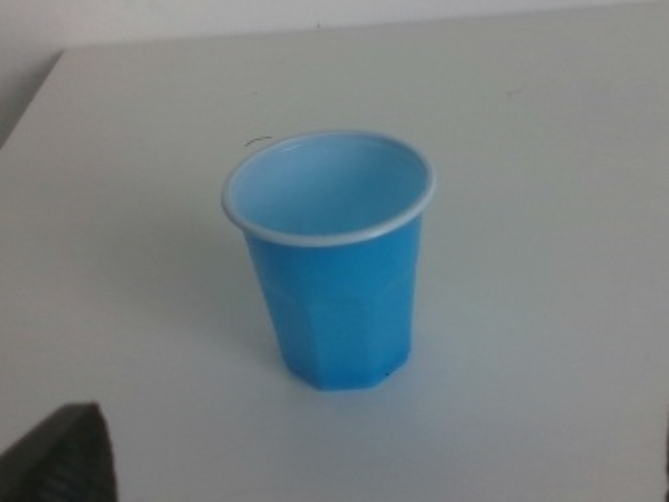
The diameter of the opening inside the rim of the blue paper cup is 0.065m.
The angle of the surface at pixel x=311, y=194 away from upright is 4°.
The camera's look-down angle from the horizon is 35°.
